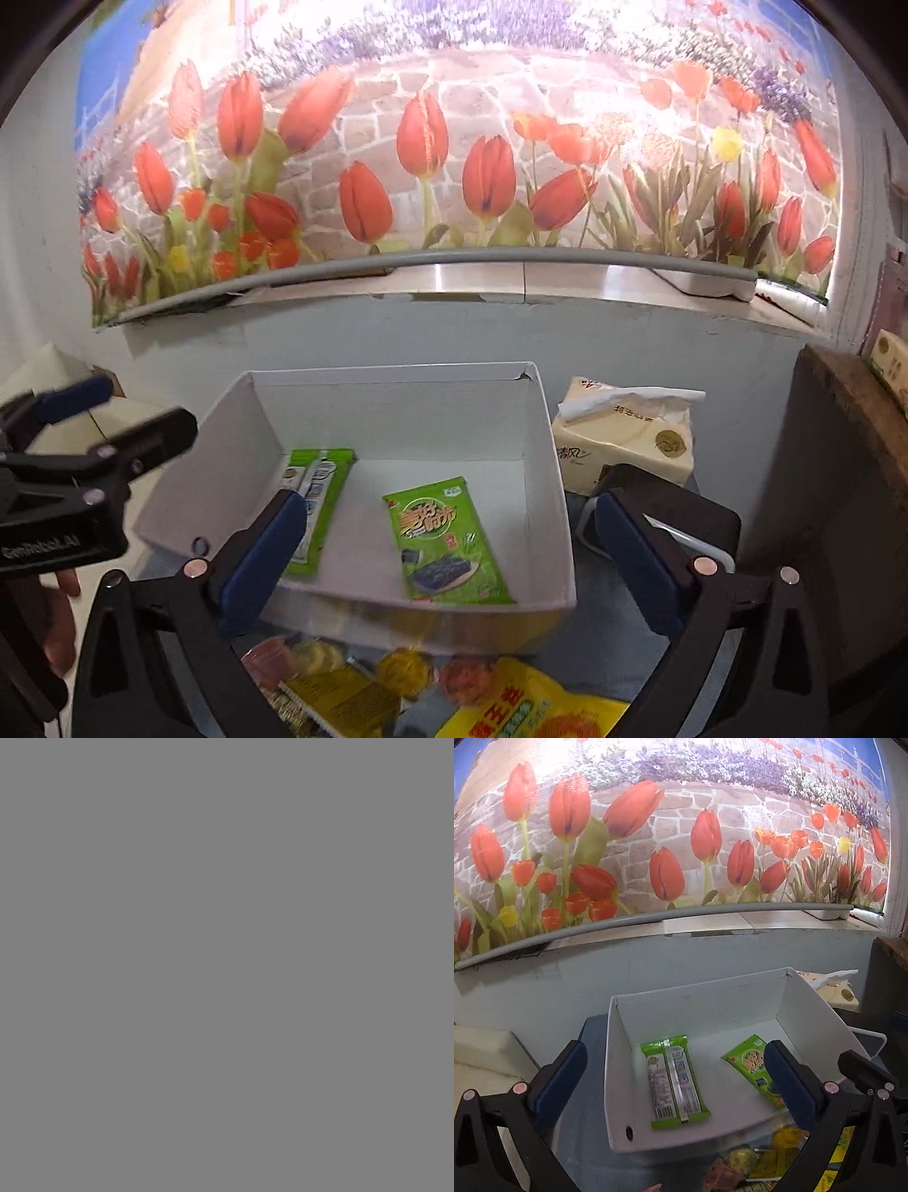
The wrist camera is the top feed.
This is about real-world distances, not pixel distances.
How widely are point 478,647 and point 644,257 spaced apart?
16.90 inches

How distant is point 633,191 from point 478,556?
1.349ft

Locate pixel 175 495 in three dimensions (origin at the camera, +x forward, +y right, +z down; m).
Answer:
(0.201, -0.212, 0.080)

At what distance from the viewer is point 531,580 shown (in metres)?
0.241

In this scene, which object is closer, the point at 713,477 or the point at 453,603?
the point at 453,603

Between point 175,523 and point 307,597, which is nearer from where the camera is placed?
point 307,597

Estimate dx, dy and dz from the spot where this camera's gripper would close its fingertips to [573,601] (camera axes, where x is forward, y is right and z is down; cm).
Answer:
(0.0, 5.5, 5.8)

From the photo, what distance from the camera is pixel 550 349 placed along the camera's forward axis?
1.417 ft

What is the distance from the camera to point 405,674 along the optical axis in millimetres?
173

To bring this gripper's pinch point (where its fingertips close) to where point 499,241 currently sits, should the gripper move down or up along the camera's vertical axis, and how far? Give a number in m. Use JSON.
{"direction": "up", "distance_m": 0.211}

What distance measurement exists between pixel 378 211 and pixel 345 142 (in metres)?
0.095

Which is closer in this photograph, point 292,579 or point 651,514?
point 651,514

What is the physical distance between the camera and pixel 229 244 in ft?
1.275

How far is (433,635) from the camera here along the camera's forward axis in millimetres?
166

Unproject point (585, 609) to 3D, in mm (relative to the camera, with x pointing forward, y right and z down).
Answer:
(220, 109, 170)

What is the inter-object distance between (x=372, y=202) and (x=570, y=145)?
23.4 centimetres

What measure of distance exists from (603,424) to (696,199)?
315 mm

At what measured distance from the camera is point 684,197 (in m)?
0.298

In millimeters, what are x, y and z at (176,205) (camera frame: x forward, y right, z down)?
(349, -407, -283)

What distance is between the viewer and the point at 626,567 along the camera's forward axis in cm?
8.1

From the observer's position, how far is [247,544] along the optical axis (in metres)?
0.073

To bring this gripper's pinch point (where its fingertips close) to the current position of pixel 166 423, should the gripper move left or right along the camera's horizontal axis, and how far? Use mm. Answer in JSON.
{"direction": "left", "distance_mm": 112}

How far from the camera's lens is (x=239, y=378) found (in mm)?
310

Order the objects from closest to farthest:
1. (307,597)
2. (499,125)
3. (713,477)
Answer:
(307,597) < (499,125) < (713,477)

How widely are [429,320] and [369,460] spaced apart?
0.636 feet

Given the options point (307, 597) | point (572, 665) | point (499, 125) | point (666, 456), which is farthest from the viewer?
point (499, 125)

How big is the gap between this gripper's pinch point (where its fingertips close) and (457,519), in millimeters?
172
